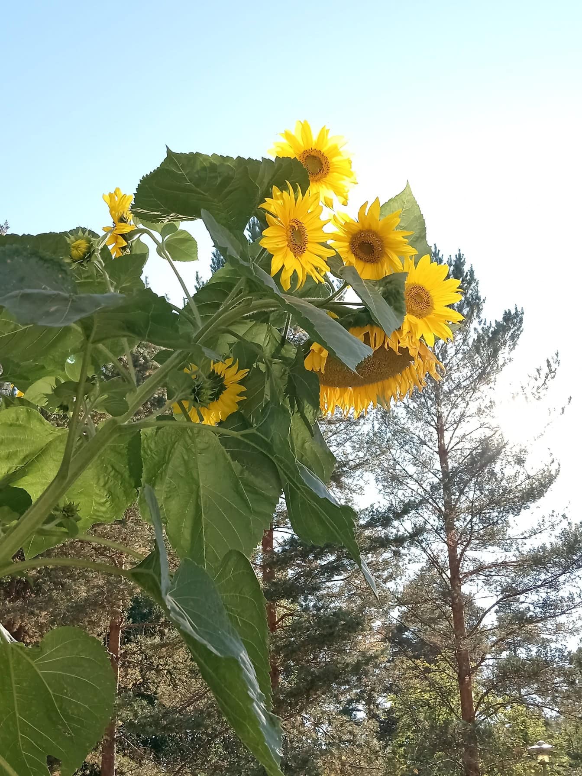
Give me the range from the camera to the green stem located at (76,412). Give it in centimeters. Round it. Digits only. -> 136
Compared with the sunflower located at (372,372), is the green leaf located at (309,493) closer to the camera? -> Yep
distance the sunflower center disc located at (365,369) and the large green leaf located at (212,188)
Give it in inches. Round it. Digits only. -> 19
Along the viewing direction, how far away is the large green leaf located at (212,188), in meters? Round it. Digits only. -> 1.45
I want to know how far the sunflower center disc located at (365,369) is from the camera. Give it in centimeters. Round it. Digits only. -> 180
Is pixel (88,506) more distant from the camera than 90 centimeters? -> Yep
